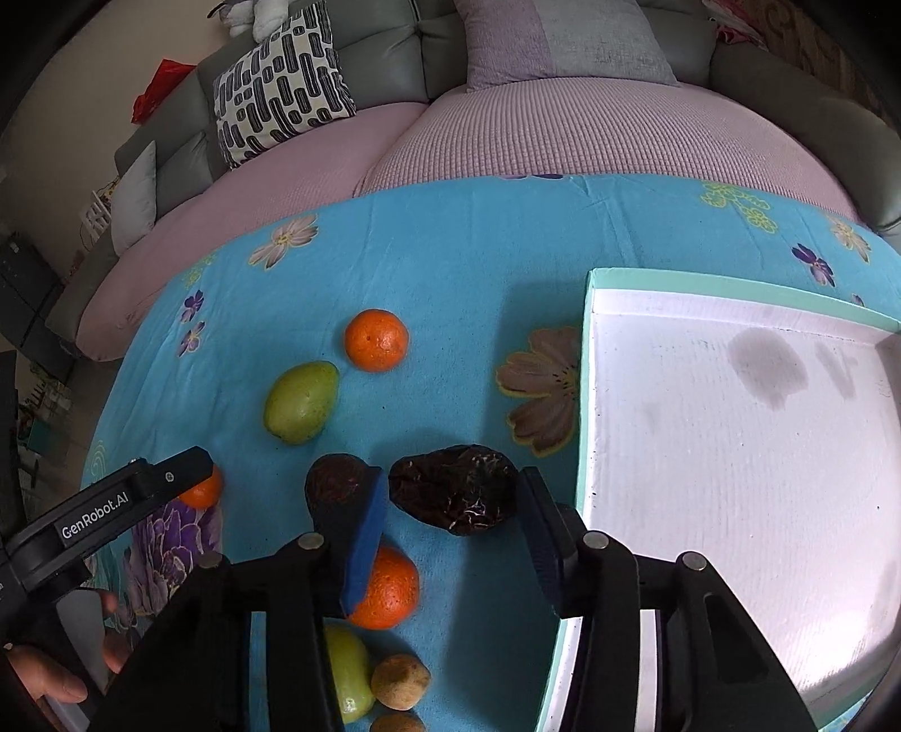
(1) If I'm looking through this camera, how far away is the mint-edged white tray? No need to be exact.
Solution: 5 inches or so.
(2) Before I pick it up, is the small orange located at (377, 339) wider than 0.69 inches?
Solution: Yes
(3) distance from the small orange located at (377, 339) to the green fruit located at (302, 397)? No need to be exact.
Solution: Best guess: 2 inches.
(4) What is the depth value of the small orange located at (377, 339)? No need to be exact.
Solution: It's about 7 inches away.
